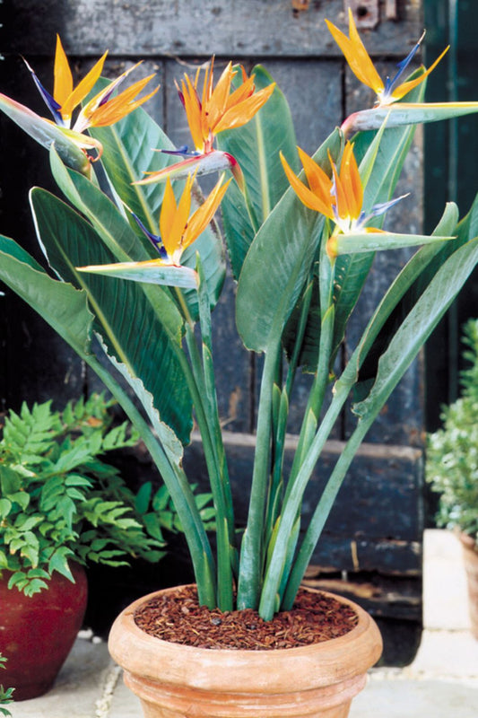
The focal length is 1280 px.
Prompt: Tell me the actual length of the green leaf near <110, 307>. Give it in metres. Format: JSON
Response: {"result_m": 0.42}

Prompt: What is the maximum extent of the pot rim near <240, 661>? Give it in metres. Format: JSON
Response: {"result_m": 0.37}

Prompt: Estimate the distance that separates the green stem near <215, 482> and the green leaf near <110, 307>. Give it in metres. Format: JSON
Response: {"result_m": 0.30}

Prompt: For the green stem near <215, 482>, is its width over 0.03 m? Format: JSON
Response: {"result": false}

